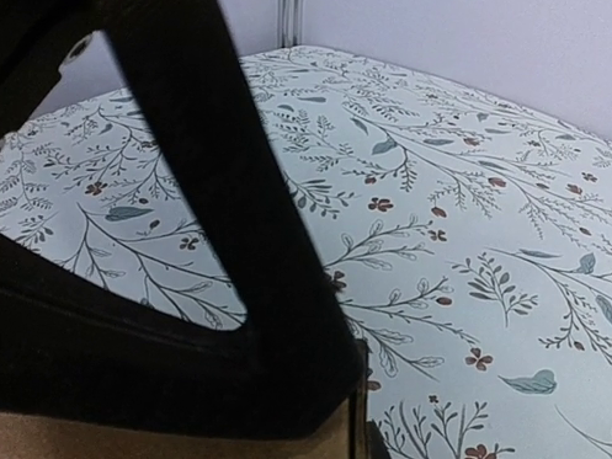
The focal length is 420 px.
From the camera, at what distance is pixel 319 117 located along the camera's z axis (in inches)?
15.55

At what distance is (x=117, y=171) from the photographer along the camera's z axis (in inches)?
12.18

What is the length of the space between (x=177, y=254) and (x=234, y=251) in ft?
0.663

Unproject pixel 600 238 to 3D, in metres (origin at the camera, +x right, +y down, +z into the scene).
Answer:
(0.206, 0.007, 0.244)

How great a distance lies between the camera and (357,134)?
1.195 ft

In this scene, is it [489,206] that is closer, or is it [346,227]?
[346,227]

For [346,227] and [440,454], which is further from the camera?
[346,227]

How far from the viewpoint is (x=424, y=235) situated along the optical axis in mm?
247

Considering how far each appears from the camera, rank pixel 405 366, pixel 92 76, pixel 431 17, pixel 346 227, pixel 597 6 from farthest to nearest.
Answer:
pixel 431 17 > pixel 92 76 > pixel 597 6 > pixel 346 227 > pixel 405 366

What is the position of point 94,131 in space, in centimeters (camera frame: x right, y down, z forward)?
(-21.3, -9.6, 37.7)

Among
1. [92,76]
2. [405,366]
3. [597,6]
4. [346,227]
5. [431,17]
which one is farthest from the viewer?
[431,17]

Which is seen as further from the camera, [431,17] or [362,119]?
[431,17]

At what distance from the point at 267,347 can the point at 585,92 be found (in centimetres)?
52.0

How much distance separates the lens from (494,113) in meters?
0.433

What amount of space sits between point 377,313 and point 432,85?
1.313 ft

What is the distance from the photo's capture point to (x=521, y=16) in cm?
42.1

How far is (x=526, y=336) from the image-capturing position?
0.181m

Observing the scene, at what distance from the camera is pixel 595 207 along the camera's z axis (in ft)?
0.909

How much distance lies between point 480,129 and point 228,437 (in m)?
0.406

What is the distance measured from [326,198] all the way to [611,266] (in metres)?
0.197

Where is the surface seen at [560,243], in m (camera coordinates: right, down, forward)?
(0.167, 0.010, 0.241)

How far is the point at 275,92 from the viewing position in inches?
18.00

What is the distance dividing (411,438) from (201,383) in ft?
0.423
